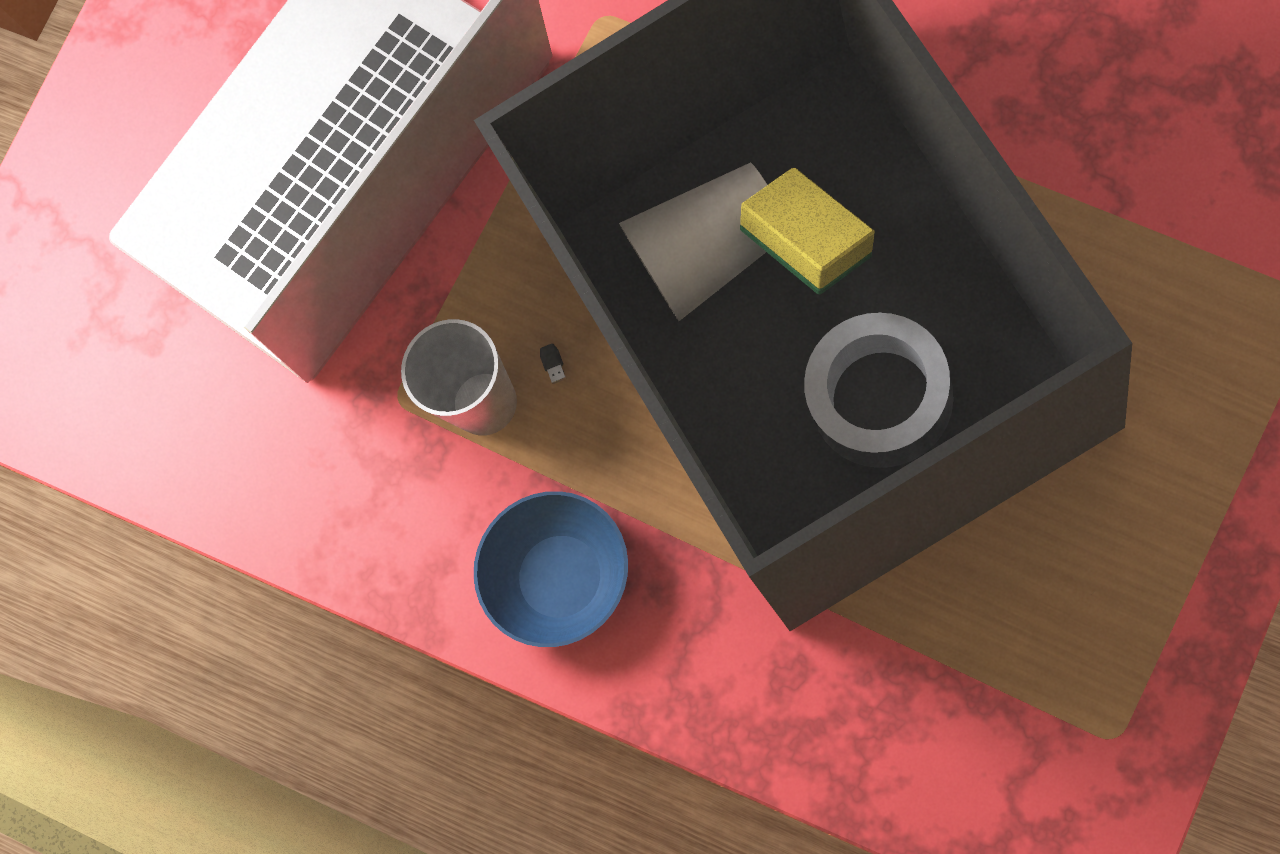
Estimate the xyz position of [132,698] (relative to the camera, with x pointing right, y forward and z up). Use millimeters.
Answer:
(-612, 2588, -327)

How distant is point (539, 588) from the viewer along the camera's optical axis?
1.695 metres

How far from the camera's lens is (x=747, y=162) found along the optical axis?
1.755 metres

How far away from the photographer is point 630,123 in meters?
1.682

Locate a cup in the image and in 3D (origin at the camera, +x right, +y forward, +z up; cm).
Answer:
(459, 377), at (-14.6, 174.1, 4.0)

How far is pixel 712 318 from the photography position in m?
1.726

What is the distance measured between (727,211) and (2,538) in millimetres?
1367

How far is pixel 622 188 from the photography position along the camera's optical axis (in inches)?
69.70

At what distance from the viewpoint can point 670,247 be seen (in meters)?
1.655

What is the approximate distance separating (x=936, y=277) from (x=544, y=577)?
39.0 centimetres

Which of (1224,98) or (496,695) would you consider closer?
(1224,98)

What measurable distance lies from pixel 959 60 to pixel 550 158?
0.352 metres

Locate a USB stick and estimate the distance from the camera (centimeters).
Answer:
[552,363], 173.6 centimeters

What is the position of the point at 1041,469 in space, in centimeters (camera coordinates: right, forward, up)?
(30.3, 161.7, -3.2)

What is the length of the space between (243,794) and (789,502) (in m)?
0.722

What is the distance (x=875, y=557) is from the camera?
1.585 metres

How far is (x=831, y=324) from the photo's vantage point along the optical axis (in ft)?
5.595

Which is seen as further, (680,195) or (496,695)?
(496,695)
